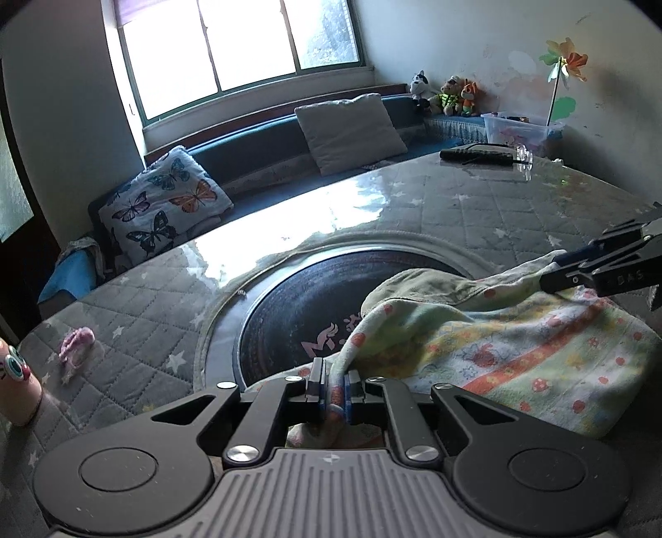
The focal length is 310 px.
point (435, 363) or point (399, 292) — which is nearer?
point (435, 363)

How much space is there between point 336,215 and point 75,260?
1393 millimetres

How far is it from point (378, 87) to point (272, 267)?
96.50 inches

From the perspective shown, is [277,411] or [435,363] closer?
[277,411]

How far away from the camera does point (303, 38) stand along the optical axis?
6.722 ft

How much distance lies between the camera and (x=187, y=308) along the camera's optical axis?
33.4 centimetres

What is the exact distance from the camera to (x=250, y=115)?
6.136 ft

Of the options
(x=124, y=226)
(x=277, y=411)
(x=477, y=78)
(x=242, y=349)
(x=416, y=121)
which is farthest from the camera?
(x=416, y=121)

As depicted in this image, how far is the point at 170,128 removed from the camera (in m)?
1.899

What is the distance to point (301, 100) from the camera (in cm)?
204.1

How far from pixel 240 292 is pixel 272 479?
30.4 centimetres

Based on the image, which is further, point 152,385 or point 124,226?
point 124,226

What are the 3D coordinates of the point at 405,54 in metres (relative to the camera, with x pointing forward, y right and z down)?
(1.911, 0.584, -1.936)

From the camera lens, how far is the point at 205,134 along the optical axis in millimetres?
1787

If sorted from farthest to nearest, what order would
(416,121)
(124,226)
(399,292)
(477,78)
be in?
(416,121), (477,78), (124,226), (399,292)

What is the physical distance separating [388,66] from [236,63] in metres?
1.324

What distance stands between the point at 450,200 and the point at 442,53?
6.719 ft

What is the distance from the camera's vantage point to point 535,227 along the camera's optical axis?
0.332m

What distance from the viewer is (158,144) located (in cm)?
189.9

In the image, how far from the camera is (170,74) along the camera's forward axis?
5.811 ft

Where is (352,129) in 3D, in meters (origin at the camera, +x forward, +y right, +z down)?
(1.700, 0.113, -0.995)

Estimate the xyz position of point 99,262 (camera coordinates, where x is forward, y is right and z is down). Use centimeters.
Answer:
(122.6, -119.9, -14.7)

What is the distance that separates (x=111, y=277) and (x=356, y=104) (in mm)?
1713
